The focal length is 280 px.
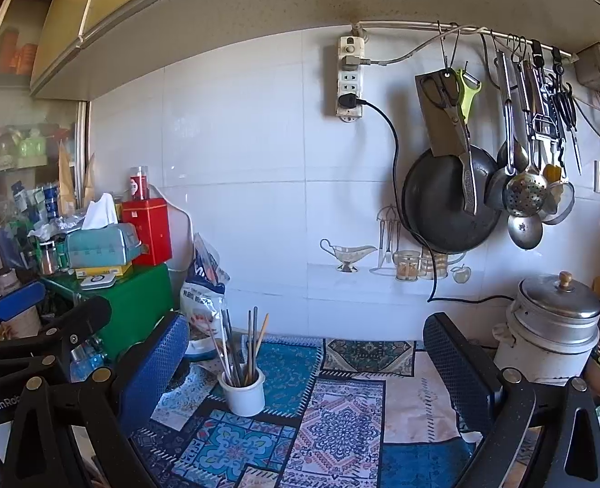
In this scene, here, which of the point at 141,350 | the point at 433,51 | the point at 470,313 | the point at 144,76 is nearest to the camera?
the point at 141,350

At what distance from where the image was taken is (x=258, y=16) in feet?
1.51

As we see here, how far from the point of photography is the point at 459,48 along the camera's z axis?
1.472 feet

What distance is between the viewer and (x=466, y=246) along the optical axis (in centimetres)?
52.6

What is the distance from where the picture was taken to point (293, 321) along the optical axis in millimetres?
749

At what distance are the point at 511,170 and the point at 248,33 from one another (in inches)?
26.77

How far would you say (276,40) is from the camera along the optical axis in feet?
1.86

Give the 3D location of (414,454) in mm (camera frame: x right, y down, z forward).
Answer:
(216, 405, 389)

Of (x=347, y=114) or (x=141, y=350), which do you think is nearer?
(x=141, y=350)

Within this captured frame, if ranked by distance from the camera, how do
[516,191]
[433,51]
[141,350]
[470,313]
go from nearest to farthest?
[141,350] < [516,191] < [433,51] < [470,313]

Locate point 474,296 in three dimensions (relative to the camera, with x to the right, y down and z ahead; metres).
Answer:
(0.436, 0.135, 0.594)

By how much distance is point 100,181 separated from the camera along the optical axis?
33.33 inches

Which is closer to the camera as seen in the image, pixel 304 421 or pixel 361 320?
pixel 304 421

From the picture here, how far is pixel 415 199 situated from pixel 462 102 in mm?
225

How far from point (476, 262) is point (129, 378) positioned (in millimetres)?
696

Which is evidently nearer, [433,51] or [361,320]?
[433,51]

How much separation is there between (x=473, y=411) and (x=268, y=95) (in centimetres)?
70.2

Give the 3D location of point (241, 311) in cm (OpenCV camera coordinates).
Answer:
(-17.2, 19.7, 79.0)

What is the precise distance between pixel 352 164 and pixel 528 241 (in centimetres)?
44.0

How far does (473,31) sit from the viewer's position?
37.0 centimetres

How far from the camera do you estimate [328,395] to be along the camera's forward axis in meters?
0.59

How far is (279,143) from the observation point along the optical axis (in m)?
0.64

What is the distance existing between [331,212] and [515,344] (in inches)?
20.43
